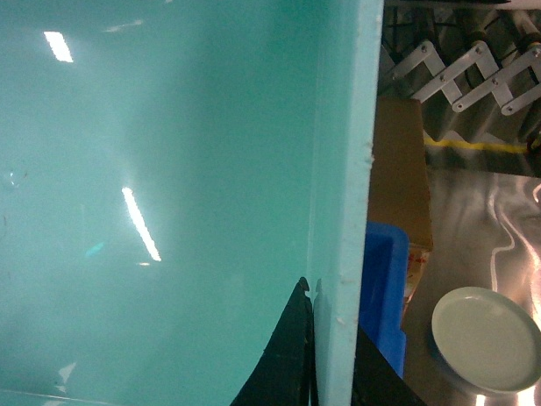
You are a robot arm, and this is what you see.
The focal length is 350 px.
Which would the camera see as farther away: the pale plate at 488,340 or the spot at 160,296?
The pale plate at 488,340
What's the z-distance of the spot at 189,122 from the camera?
15.8 cm
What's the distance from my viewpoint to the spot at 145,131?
16.2 cm
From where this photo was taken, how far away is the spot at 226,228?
16.1 cm
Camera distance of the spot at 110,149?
16.5 cm
